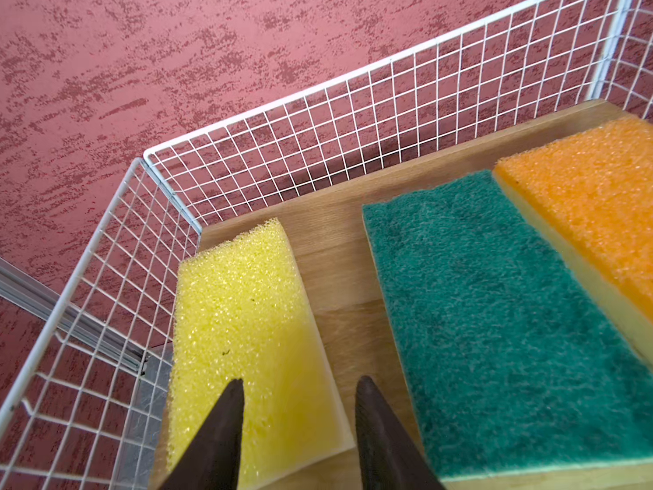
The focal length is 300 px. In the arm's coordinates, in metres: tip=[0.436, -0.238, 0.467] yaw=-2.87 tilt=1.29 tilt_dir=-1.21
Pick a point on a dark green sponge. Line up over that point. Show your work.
Dark green sponge: at (534, 392)
Going straight down, the gripper lands at: (315, 418)
Offset right in the image ~ 0.072 m
Offset up in the image ~ 0.000 m
Image right, in the arm's axes = (cos(yaw), sin(yaw)) = (cos(-2.87), sin(-2.87)) = (-0.963, -0.268)
Image up, in the arm's axes = (-sin(yaw), cos(yaw)) = (0.268, -0.963)
Move = offset right * image right + offset up * image up = 0.072 * (-0.963, -0.268) + 0.000 * (0.268, -0.963) = (-0.069, -0.019) m
Goal = tip + move = (0.436, -0.238) + (-0.069, -0.019) = (0.367, -0.257) m
Distance to move = sqrt((-0.069)**2 + (-0.019)**2) = 0.072 m
Lined up to begin with (within 0.02 m)? 0.072 >= 0.02, so no
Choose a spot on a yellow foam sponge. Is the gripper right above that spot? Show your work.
Yellow foam sponge: at (245, 333)
Going straight down, the gripper lands at: (315, 418)
Offset right in the image ~ -0.030 m
Offset up in the image ~ 0.033 m
Image right, in the arm's axes = (cos(yaw), sin(yaw)) = (cos(-2.87), sin(-2.87)) = (-0.963, -0.268)
Image up, in the arm's axes = (-sin(yaw), cos(yaw)) = (0.268, -0.963)
Move = offset right * image right + offset up * image up = -0.030 * (-0.963, -0.268) + 0.033 * (0.268, -0.963) = (0.038, -0.024) m
Goal = tip + move = (0.436, -0.238) + (0.038, -0.024) = (0.474, -0.262) m
Distance to move = sqrt(0.038**2 + (-0.024)**2) = 0.045 m
Lined up (within 0.02 m)? 0.045 >= 0.02, so no
